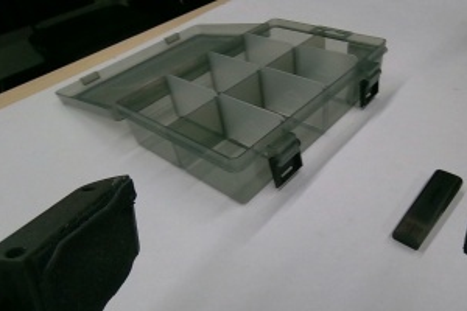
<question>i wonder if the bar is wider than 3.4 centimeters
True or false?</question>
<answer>False.</answer>
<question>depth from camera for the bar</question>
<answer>Around 20.0 centimeters.</answer>
